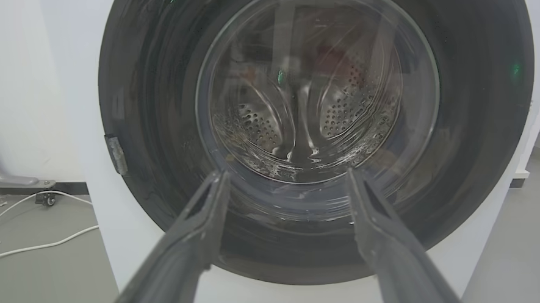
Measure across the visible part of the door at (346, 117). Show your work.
Real span ≈ 48.7 cm
Edge pixels: (102, 117), (525, 117)
Apparent span = 525 − 102 = 423 px
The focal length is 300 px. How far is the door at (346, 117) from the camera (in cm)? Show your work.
Depth = focal length × real span / apparent span = 300 × 48.7 / 423 = 34.5 cm
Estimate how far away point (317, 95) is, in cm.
41.1
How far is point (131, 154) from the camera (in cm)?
34.3
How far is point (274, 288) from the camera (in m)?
0.50
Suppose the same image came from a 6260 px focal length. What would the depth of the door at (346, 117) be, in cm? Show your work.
Depth = focal length × real span / apparent span = 6260 × 48.7 / 423 = 720.7 cm
